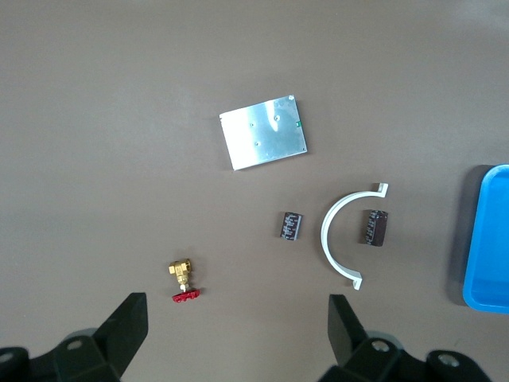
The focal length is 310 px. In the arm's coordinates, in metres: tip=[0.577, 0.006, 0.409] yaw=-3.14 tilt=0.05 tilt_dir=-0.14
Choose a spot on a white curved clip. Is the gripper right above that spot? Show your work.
White curved clip: at (348, 274)
Spot straight below the gripper: (263, 209)
Error right in the image ≈ 0.154 m
Error up in the image ≈ -0.116 m
Image right, in the arm's axes = (cos(yaw), sin(yaw)) = (cos(-3.14), sin(-3.14)) = (-1.000, -0.002)
Image up, in the arm's axes = (-sin(yaw), cos(yaw)) = (0.002, -1.000)
Move = error right · image right + error up · image up = 0.154 · (-1.000, -0.002) + (-0.116) · (0.002, -1.000) = (-0.154, 0.116) m
New position = tip + move = (0.577, 0.006) + (-0.154, 0.116) = (0.423, 0.122) m
Distance to move = √((-0.154)² + 0.116²) = 0.193 m
Lined up (within 0.02 m)? 0.193 ≥ 0.02, so no
